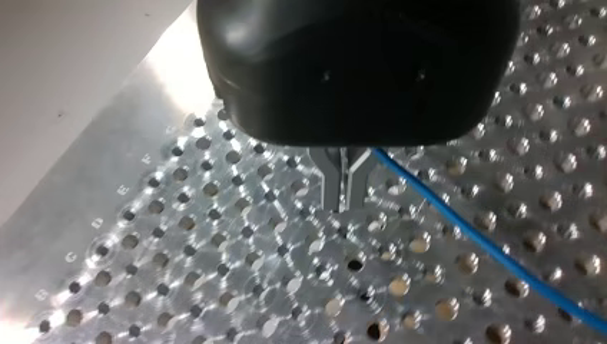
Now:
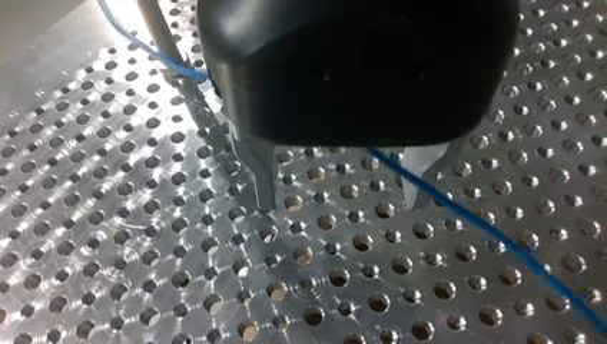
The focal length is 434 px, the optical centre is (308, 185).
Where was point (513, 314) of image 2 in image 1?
out of view
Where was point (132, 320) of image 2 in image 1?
out of view
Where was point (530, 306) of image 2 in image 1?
out of view
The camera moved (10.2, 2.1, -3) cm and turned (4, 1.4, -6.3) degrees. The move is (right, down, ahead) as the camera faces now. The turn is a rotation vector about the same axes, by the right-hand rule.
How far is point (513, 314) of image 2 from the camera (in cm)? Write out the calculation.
In image 1: out of view, so can't triangulate
Depth by eye ≈ 17.7 cm
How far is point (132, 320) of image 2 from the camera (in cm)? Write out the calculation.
In image 1: out of view, so can't triangulate
Depth by eye ≈ 19.2 cm
